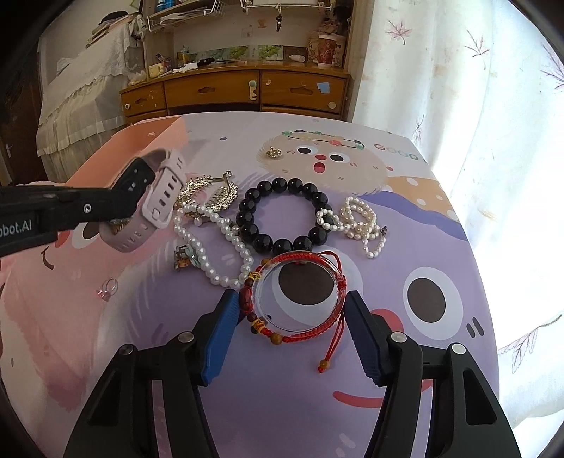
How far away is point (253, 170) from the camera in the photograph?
0.244 metres

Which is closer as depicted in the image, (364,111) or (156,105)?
(364,111)

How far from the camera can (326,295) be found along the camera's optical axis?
0.151m

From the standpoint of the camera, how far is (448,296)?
0.498ft

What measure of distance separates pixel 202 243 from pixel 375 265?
0.146 m

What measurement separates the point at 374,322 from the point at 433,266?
131 mm

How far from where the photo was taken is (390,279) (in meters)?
0.162

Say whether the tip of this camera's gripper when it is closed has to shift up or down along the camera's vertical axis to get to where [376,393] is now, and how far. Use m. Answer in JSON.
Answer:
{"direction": "down", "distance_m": 0.060}

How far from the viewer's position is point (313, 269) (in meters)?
0.164

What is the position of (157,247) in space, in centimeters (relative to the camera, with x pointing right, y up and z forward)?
(-12.0, -0.5, 16.6)

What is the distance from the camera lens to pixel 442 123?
9.53 inches

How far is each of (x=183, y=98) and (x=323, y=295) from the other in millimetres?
1085

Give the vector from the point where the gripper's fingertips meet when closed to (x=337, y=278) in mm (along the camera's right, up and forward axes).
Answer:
(27, 14, 4)

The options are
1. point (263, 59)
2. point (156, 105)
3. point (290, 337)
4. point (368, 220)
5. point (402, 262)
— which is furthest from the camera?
point (263, 59)

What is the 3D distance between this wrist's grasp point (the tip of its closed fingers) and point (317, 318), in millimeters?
24

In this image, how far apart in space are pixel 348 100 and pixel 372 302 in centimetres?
85.9

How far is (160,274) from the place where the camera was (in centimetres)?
15.0

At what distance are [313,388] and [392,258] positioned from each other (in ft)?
0.408

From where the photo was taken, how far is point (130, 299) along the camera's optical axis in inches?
5.22

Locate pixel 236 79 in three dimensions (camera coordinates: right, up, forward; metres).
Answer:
(-0.232, 0.680, 0.691)

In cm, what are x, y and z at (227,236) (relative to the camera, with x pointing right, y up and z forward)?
(-5.3, 0.5, 17.3)

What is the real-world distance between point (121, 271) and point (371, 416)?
224mm

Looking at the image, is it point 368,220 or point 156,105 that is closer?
point 368,220

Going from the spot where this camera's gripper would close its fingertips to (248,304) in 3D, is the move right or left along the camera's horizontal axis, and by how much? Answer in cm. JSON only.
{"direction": "left", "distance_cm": 2.6}

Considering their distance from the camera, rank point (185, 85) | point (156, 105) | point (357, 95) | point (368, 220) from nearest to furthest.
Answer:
point (368, 220)
point (357, 95)
point (185, 85)
point (156, 105)

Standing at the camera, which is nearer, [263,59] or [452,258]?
[452,258]

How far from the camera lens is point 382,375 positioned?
0.200ft
